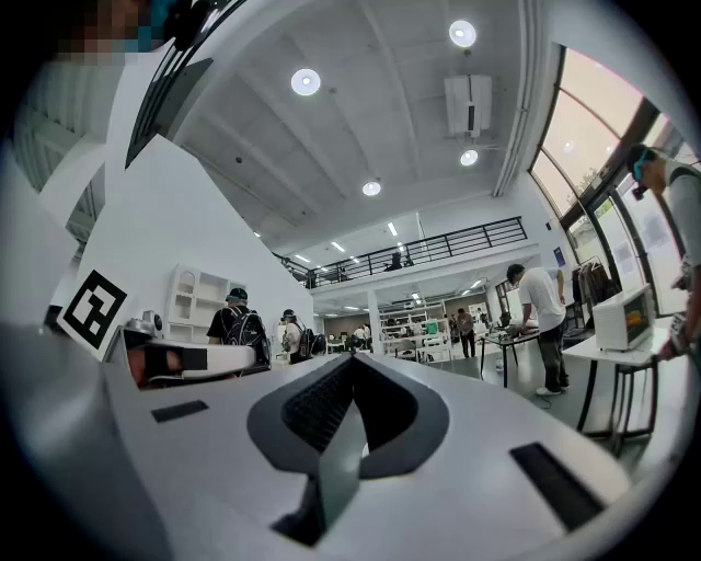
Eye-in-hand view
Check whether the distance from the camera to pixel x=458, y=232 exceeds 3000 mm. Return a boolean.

True

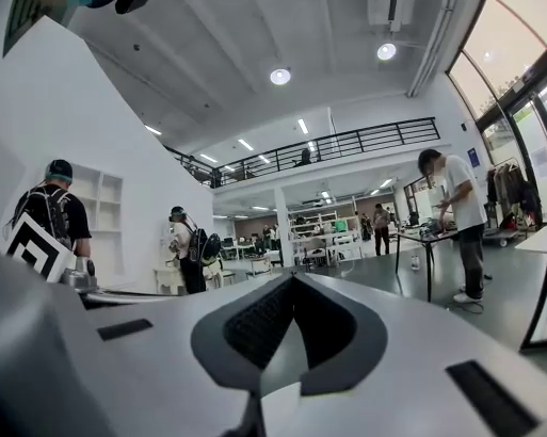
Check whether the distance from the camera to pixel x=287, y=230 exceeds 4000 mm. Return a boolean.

True

